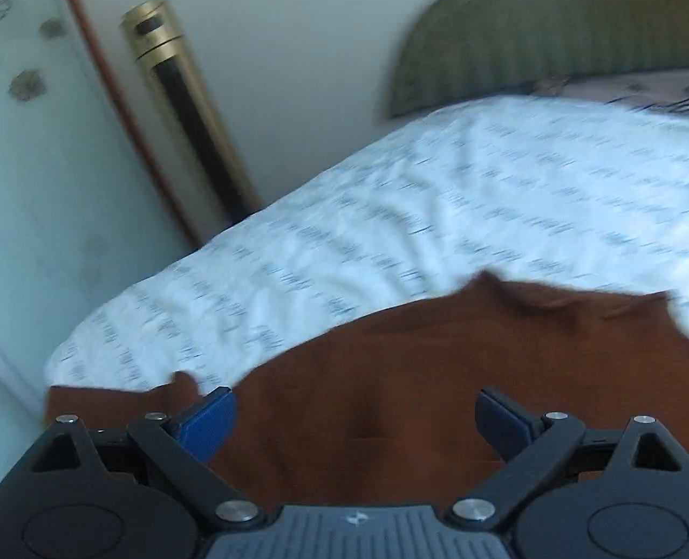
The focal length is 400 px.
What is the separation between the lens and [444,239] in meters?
0.403

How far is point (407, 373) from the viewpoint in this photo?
0.278 metres

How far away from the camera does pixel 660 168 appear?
14.61 inches

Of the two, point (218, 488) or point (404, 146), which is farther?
point (404, 146)

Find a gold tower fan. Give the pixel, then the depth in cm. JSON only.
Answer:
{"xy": [184, 115], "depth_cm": 85.2}

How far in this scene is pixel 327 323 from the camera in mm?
363

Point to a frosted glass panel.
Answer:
(1,163)

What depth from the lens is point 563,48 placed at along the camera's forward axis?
0.855m

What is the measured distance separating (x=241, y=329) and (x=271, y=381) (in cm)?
9.6

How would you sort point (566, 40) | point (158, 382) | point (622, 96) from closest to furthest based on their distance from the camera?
point (158, 382), point (622, 96), point (566, 40)

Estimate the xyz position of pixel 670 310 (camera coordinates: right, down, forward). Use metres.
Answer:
(0.238, 0.020, 0.224)

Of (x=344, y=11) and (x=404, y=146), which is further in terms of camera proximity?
(x=344, y=11)

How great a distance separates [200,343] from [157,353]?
6.0 cm

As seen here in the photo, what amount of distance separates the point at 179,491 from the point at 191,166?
1.004 metres

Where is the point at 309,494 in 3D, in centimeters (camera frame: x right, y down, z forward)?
(-2.2, 13.1, 22.2)

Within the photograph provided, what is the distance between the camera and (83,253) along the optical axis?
834mm

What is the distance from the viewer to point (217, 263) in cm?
51.7

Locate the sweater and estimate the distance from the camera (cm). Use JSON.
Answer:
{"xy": [470, 368], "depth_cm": 26.3}

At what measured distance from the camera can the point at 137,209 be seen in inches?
42.22

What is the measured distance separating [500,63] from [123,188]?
110.2 centimetres
